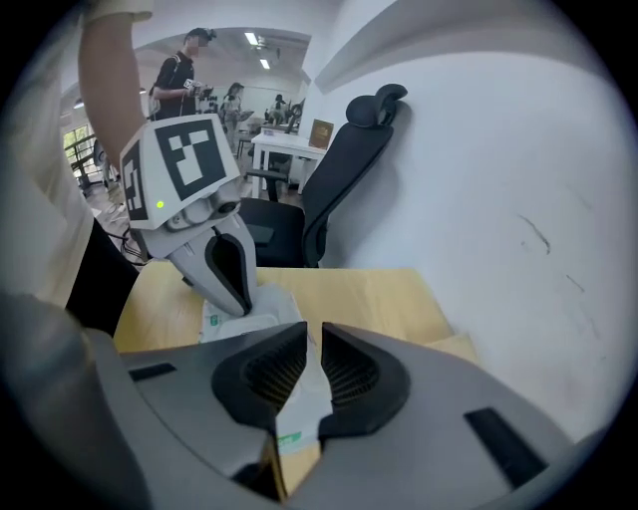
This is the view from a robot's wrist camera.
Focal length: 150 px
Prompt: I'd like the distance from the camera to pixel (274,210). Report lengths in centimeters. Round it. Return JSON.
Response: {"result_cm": 85}

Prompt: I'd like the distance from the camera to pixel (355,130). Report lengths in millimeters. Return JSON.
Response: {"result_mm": 495}

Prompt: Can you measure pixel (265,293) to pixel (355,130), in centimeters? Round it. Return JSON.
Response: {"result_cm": 65}

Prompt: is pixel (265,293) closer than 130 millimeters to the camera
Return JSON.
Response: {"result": false}

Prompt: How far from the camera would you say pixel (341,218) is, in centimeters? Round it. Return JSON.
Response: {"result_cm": 83}

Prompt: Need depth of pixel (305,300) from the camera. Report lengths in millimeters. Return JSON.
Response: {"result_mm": 237}

